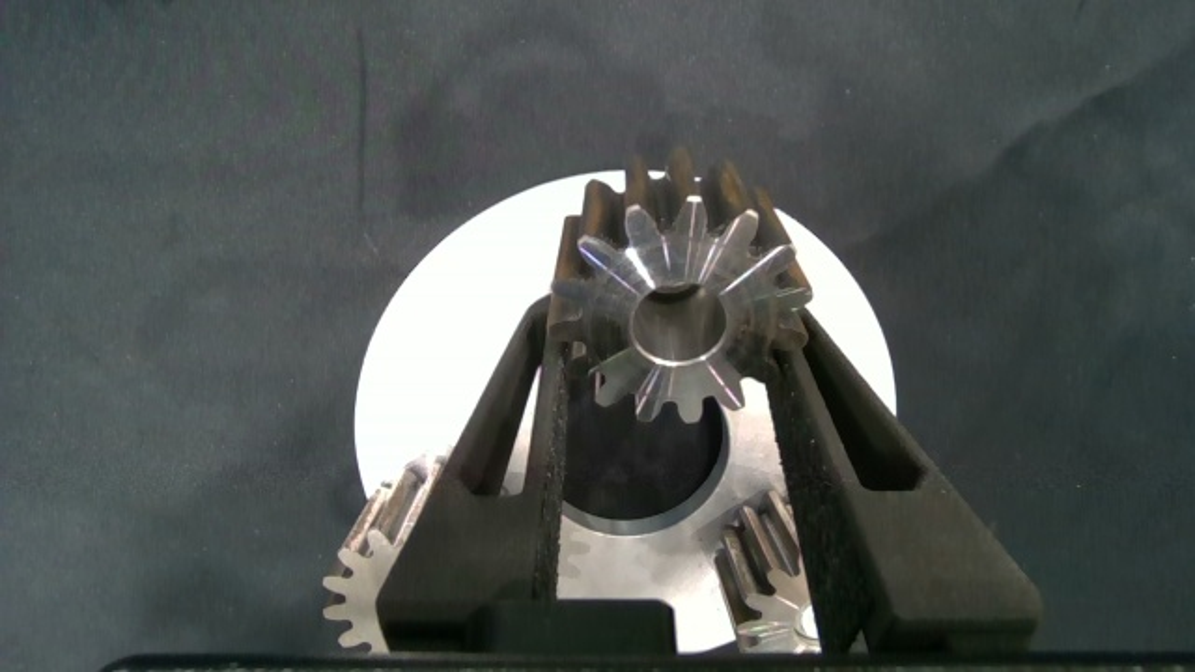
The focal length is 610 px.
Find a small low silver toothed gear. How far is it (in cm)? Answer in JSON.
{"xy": [699, 307], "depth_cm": 10.4}
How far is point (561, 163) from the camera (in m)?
0.141
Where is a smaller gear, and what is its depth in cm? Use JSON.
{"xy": [770, 605], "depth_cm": 13.6}
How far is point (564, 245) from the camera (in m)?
0.106
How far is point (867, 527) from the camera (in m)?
0.071
